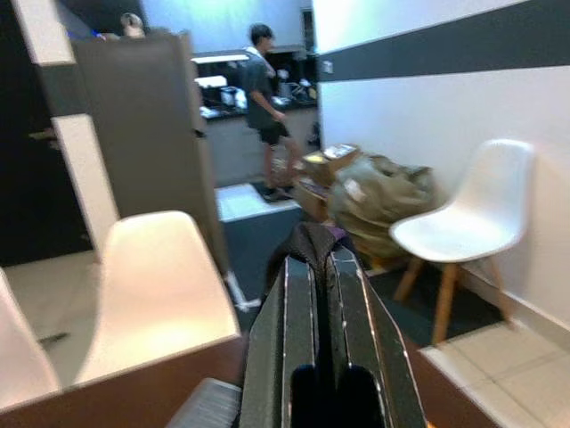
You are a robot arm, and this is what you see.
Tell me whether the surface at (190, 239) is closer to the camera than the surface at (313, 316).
no
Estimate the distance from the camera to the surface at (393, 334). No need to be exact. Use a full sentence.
From the lens, the surface at (393, 334) is about 8 centimeters away.
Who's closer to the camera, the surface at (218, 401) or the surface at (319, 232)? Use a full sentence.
Of the surface at (218, 401) and the surface at (319, 232), nearest the camera position is the surface at (319, 232).
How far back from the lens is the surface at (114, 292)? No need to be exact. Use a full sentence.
From the viewpoint of this photo, the surface at (114, 292) is 101 centimeters away.
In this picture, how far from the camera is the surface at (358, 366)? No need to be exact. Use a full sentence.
In camera coordinates, the surface at (358, 366) has a depth of 7 centimeters.
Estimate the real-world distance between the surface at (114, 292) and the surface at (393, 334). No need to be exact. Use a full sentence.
The vector from the surface at (114, 292) to the surface at (393, 334) has a length of 107 centimeters.
